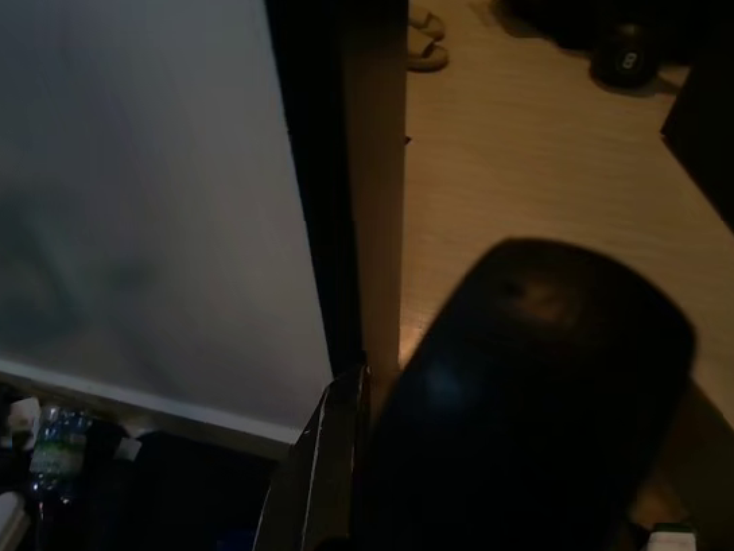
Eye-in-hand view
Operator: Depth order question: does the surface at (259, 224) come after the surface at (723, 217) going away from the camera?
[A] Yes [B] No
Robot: [B]
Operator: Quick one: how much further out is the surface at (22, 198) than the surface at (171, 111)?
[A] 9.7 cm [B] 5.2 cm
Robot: [A]
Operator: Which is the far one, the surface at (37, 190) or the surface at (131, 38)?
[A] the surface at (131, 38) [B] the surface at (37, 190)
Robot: [B]
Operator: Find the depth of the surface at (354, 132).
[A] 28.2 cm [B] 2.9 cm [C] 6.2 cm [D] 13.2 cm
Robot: [A]
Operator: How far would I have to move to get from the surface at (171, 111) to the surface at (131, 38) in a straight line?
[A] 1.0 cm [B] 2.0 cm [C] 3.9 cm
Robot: [C]
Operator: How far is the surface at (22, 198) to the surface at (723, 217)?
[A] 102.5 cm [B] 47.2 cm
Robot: [A]
